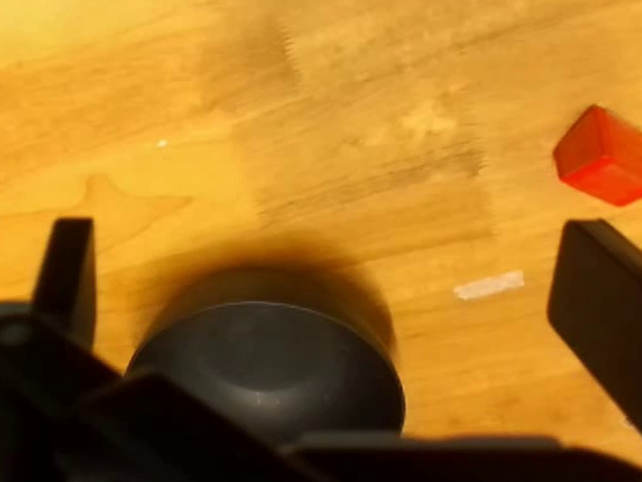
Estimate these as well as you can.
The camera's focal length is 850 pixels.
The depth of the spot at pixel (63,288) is 125 mm.
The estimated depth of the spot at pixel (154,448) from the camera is 85 mm.
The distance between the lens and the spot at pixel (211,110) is 480 mm.
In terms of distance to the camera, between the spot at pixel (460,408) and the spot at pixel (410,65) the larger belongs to the spot at pixel (460,408).
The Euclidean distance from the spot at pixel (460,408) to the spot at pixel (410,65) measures 263 mm.
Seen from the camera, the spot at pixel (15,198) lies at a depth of 511 mm.
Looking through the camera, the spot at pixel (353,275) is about 552 mm away.
